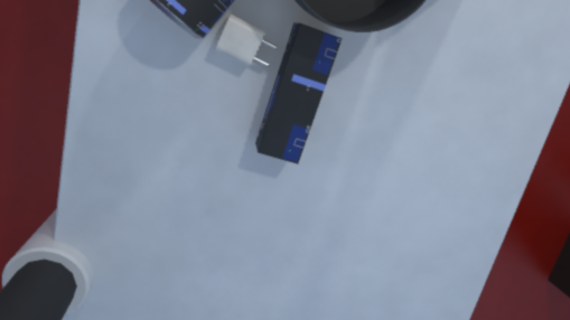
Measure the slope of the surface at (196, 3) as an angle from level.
approximately 26 deg

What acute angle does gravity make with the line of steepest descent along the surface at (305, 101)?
approximately 90 deg

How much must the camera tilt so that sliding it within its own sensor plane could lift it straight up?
approximately 72 deg

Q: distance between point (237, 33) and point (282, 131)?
approximately 10.5 centimetres

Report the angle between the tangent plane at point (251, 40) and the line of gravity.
approximately 90 deg

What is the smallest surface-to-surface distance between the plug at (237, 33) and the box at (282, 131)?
approximately 1.1 centimetres

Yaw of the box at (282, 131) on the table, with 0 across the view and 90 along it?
approximately 72 deg

